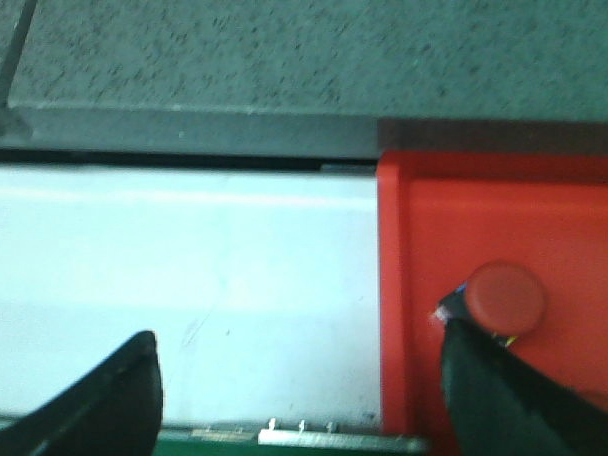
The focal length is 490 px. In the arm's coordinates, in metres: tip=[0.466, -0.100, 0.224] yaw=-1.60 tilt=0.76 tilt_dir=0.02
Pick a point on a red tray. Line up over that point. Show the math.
Red tray: pixel (457, 212)
Going straight down, the gripper lands at: (322, 409)
Error right in the picture ≈ 0.096 m
Error up in the picture ≈ 0.123 m
Picture right, in the arm's axes = (cos(yaw), sin(yaw)) = (cos(-1.60), sin(-1.60)) = (-0.029, -1.000)
Picture up, in the arm's axes = (-sin(yaw), cos(yaw)) = (1.000, -0.029)
Move = error right × picture right + error up × picture up = 0.096 × (-0.029, -1.000) + 0.123 × (1.000, -0.029) = (0.120, -0.100) m
New position = tip + move = (0.466, -0.100) + (0.120, -0.100) = (0.586, -0.200) m
Distance to move = √(0.120² + (-0.100)²) = 0.156 m
Lined up before the move (within 0.02 m)? 0.156 ≥ 0.02, so no
